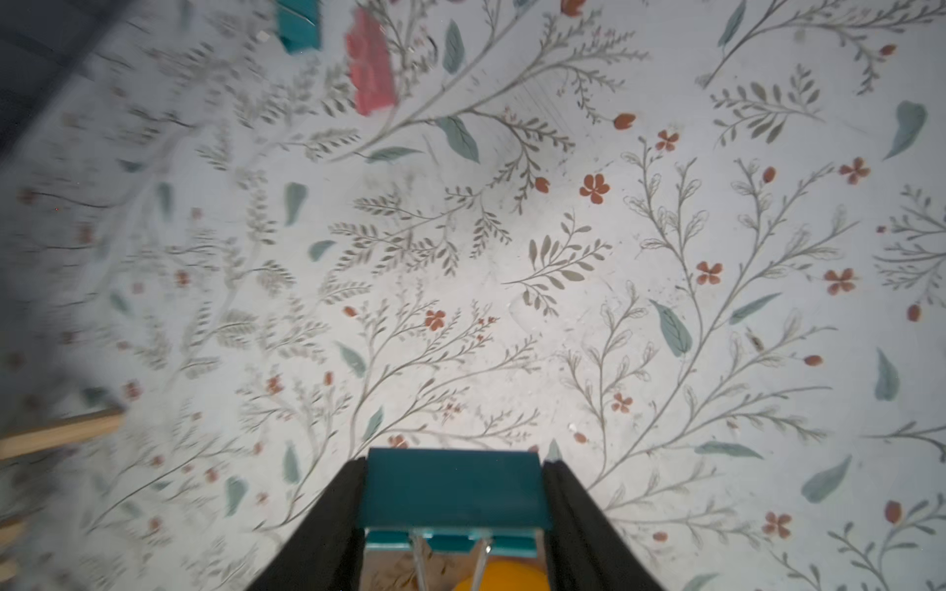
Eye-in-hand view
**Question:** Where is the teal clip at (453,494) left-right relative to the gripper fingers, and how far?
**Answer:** Left by 0.2 centimetres

